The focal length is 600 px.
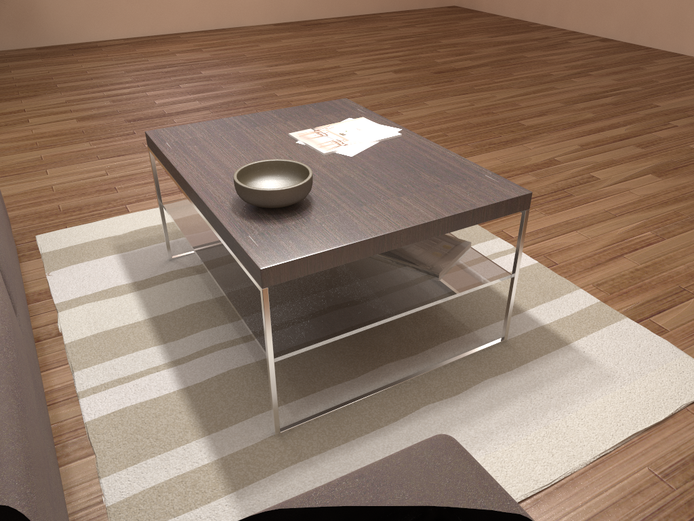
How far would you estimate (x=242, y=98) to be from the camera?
4527 millimetres

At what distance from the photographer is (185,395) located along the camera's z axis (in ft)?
6.00

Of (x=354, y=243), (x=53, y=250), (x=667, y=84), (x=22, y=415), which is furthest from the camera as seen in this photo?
(x=667, y=84)

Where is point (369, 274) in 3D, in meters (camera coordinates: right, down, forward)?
(0.07, 0.04, 1.92)

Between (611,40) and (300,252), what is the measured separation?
6100 millimetres

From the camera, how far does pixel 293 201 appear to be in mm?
1620

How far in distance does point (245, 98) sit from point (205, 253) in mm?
2782

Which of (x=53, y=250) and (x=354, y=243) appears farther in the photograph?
(x=53, y=250)

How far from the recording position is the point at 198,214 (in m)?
2.28

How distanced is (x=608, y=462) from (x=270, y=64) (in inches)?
184

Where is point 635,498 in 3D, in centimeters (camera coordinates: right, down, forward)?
(73, 60, 152)

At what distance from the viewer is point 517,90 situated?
4.70 m

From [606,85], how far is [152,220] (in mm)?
3792

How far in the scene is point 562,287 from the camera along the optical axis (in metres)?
2.32

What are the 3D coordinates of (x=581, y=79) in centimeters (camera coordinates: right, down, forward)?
(194, -150, 499)

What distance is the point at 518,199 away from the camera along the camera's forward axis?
5.71ft

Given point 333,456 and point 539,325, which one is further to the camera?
point 539,325

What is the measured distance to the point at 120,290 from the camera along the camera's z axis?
2.32 m

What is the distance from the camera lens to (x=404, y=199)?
171cm

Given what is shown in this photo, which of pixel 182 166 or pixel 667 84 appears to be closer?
pixel 182 166

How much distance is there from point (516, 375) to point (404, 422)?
42 cm

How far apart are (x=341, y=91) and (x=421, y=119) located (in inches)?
34.7

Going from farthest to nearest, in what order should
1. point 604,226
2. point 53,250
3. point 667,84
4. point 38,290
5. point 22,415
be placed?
1. point 667,84
2. point 604,226
3. point 53,250
4. point 38,290
5. point 22,415
